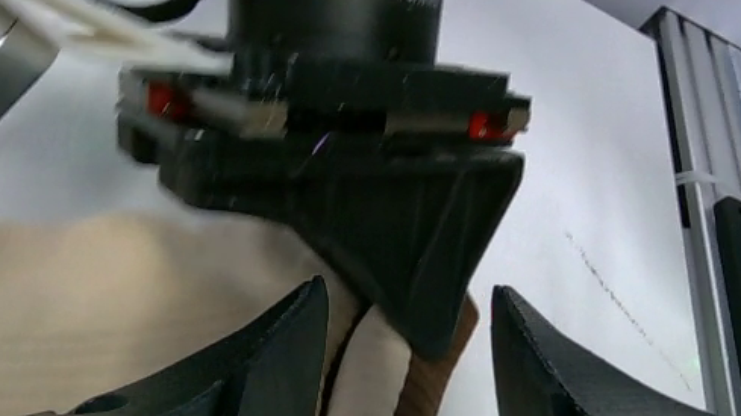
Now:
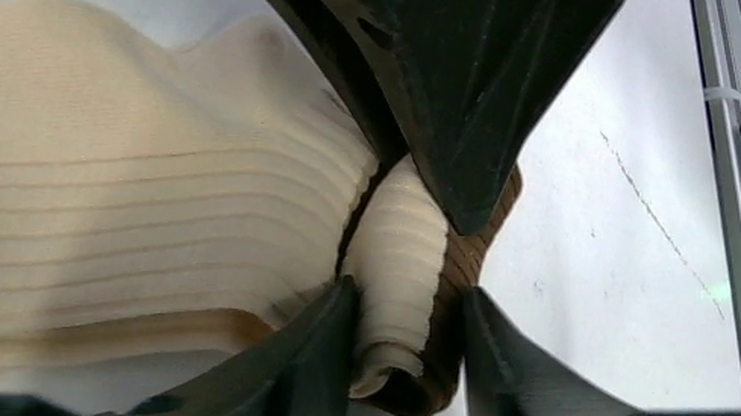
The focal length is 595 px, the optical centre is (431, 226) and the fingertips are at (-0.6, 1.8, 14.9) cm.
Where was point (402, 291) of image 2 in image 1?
[365, 406]
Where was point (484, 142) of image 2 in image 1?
[432, 289]
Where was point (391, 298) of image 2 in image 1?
[354, 411]
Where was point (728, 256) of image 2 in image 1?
[698, 333]
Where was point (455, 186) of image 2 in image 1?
[412, 325]
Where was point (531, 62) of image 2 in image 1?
[463, 227]
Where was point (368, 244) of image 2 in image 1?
[343, 372]
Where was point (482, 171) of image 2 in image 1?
[435, 309]
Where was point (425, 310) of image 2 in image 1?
out of view
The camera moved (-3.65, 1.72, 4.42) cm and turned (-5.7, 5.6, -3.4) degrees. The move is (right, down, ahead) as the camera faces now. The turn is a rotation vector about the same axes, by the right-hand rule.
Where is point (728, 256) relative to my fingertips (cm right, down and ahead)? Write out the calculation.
In image 1: (698, 333)
Lens distortion: small
With the camera's turn undone = (698, 333) rotated by (5.7, -5.6, 3.4) degrees = (623, 283)
Shift in x = 623 - 728 = -105 px
Pixels from centre = 623 - 431 = 192 px
Depth = (focal length * move right - pixels from centre * move ahead) / shift = (595 * (-3.65) - 192 * 4.42) / (-105) = (-2171.75 - 848.64) / (-105) = -3020.39 / (-105) = 28.8 cm
Right of the camera = (x - centre x) * depth / focal length = (728 - 431) * 28.8 / 595 = 14.4 cm
Down from the camera = (y - centre y) * depth / focal length = (256 - 226) * 28.8 / 595 = 1.5 cm
Offset = (right, down, depth) - fingertips = (14.4, 1.5, 28.8) - (-0.6, 1.8, 14.9) = (15.0, -0.3, 13.9) cm
Is that point where the fingertips would close? no
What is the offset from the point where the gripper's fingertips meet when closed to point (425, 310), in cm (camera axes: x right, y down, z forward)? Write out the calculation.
In image 1: out of view, so can't triangulate
Depth by eye: about 14.0 cm
Right of the camera = (x - centre x) * depth / focal length = (425 - 431) * 14.0 / 595 = -0.1 cm
Down from the camera = (y - centre y) * depth / focal length = (310 - 226) * 14.0 / 595 = 2.0 cm
Offset = (right, down, depth) - fingertips = (-0.1, 2.0, 14.0) - (-0.6, 1.8, 14.9) = (0.5, 0.2, -0.9) cm
Is that point where the fingertips would close? yes
